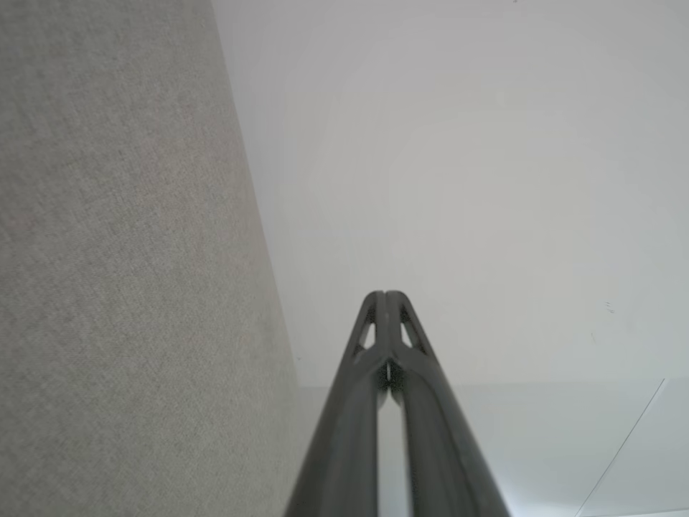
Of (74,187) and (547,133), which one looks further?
(547,133)

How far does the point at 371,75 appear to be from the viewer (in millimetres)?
482

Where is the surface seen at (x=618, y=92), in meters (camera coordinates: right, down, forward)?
(0.376, -0.229, 0.429)

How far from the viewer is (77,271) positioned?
0.177 metres

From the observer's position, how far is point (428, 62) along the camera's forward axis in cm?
45.9

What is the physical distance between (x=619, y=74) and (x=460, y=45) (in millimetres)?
221

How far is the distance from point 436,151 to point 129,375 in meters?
0.463

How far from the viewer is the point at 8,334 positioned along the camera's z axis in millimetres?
148

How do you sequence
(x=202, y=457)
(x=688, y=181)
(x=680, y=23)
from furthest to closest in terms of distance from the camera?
1. (x=688, y=181)
2. (x=680, y=23)
3. (x=202, y=457)

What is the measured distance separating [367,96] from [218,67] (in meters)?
0.231

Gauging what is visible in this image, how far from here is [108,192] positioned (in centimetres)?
19.6

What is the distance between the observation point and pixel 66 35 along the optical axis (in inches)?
6.70

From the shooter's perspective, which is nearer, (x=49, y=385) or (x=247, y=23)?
(x=49, y=385)

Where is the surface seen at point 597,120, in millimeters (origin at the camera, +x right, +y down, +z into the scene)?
(359, -198, 451)

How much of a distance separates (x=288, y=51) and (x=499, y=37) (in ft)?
0.934

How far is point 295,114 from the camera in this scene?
52.7 centimetres

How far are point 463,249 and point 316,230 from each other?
10.25 inches

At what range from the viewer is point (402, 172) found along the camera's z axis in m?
0.545

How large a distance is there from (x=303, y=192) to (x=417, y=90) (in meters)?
0.240

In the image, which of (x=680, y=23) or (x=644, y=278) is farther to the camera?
(x=644, y=278)

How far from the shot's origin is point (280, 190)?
0.601 metres

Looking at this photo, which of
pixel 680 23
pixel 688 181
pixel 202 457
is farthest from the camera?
pixel 688 181

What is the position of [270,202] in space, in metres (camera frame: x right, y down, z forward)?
(-0.124, -0.096, 0.616)
